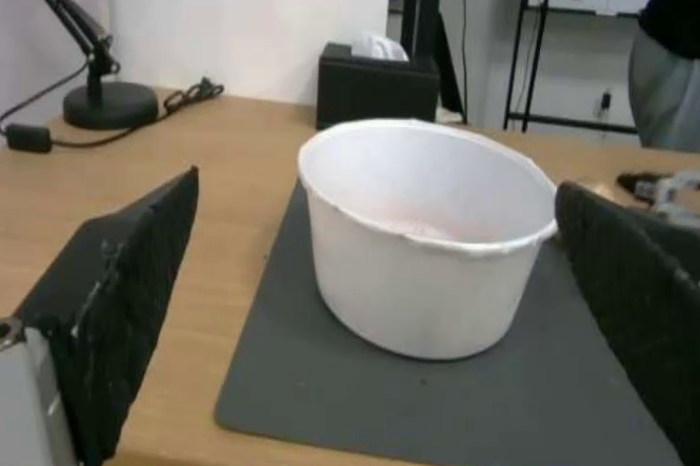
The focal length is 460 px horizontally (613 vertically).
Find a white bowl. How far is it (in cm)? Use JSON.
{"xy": [433, 218], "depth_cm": 50.7}
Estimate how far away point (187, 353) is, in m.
0.358
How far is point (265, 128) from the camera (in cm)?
75.4
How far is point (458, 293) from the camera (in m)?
0.325
